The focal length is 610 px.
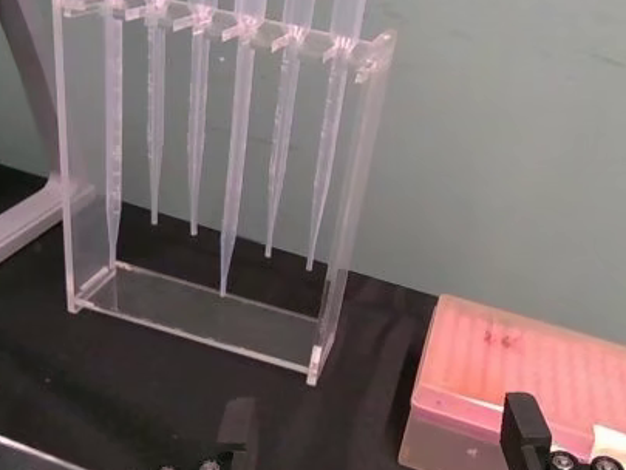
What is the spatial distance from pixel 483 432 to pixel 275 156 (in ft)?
0.554

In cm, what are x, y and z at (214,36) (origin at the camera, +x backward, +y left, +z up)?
(-28.2, 4.6, 9.3)

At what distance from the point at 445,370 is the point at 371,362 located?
0.081 metres

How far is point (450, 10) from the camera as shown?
624 millimetres

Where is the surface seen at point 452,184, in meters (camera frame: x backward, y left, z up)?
(-0.722, -0.167, 0.060)

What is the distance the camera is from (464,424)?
285 millimetres

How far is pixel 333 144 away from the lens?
11.96 inches

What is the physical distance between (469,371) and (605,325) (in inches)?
21.55

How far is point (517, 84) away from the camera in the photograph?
64.0 cm

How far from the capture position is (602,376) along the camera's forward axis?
303mm

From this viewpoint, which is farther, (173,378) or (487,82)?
(487,82)

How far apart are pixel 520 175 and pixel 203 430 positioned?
19.94 inches

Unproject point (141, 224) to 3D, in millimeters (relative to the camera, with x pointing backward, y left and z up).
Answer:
(-457, 127, 8)

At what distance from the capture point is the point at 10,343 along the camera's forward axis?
0.350 metres

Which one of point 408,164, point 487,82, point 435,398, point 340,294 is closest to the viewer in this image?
point 435,398

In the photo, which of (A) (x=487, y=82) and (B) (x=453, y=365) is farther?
(A) (x=487, y=82)

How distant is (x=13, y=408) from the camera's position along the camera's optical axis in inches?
12.30

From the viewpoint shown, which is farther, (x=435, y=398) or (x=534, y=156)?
(x=534, y=156)

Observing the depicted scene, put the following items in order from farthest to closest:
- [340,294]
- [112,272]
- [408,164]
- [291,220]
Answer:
[291,220] > [408,164] > [112,272] > [340,294]

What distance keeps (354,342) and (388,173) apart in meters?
0.392

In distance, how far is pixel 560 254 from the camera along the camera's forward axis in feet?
2.377

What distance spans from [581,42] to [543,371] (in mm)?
428

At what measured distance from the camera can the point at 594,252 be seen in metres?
0.709
